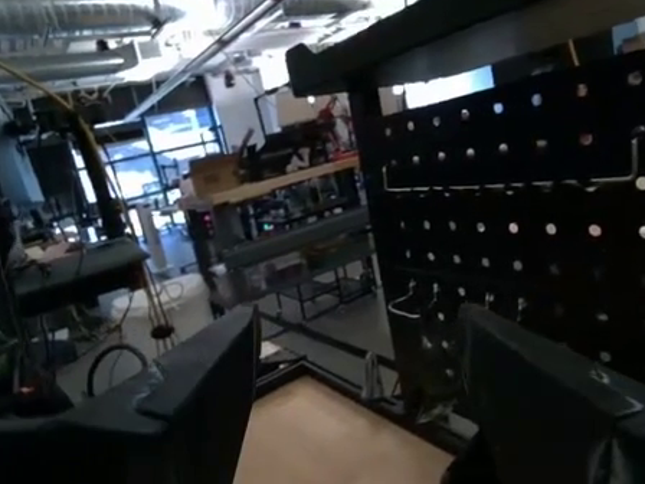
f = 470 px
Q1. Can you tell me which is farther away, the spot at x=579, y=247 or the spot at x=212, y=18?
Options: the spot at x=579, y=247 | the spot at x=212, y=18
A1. the spot at x=212, y=18

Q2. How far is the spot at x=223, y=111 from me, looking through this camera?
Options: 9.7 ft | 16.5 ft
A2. 16.5 ft

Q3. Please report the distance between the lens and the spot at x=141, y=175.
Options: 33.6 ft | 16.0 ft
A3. 16.0 ft

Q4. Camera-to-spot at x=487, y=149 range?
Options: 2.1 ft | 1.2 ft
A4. 1.2 ft

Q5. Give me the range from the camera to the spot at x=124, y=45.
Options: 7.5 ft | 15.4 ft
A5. 15.4 ft

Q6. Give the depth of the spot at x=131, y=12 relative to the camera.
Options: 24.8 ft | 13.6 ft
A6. 13.6 ft

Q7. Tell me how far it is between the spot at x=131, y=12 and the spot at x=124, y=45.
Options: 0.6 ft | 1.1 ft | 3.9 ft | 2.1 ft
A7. 2.1 ft

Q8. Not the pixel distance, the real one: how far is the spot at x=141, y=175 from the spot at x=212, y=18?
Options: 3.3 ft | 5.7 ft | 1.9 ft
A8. 5.7 ft

